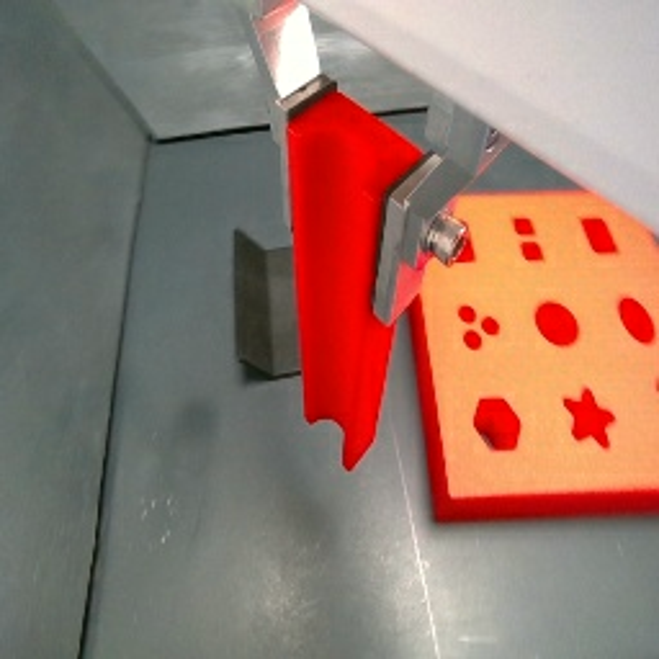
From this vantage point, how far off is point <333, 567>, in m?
0.309 m
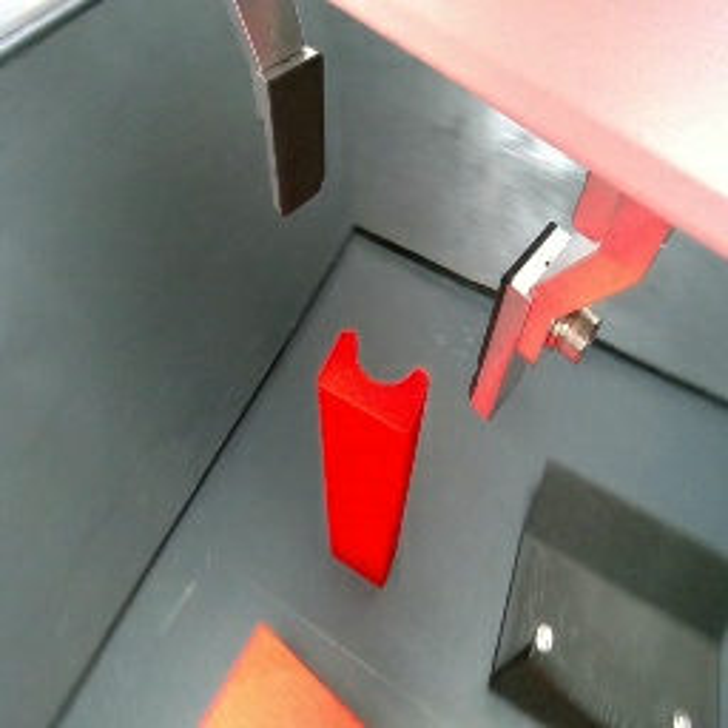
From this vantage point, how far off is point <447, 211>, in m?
0.395 m
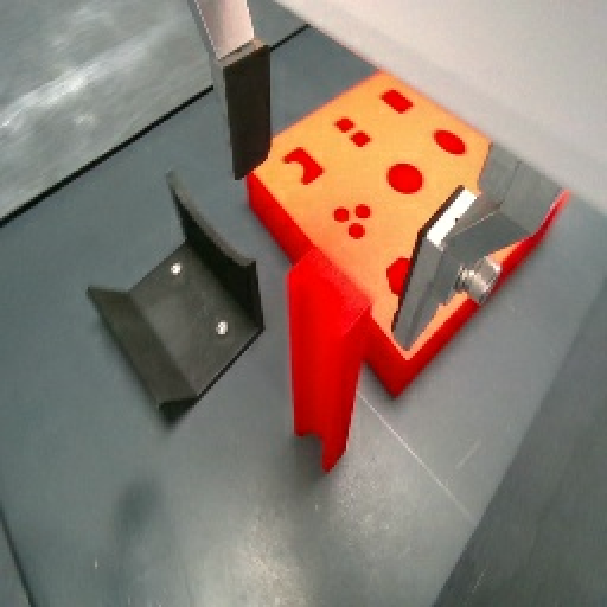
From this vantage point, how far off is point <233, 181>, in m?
0.443 m
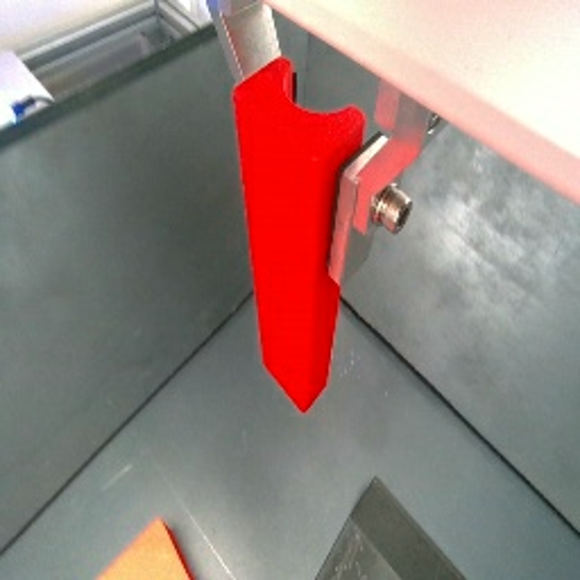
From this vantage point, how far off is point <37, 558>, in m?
0.305 m
